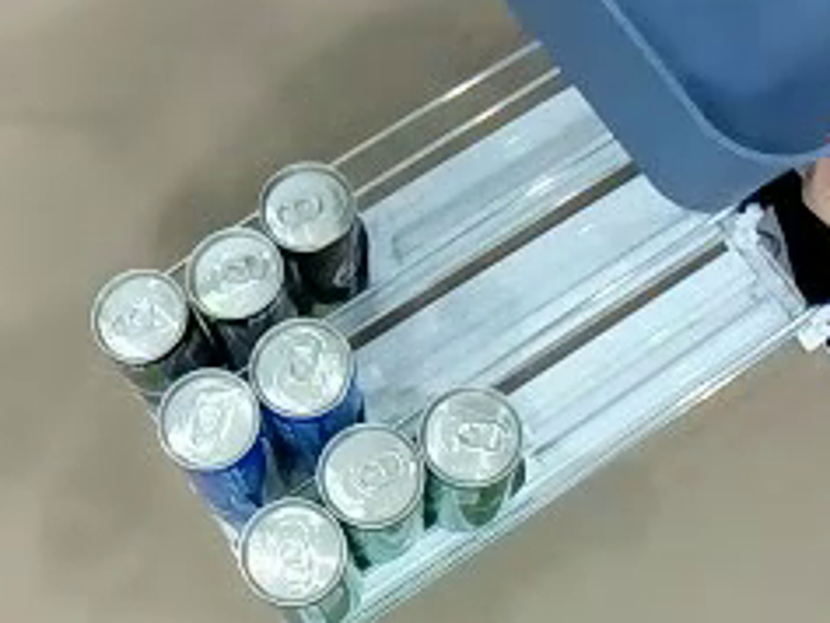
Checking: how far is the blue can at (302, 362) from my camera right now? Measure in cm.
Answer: 62.1 cm from the camera.
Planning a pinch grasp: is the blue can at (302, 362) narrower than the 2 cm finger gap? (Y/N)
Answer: N
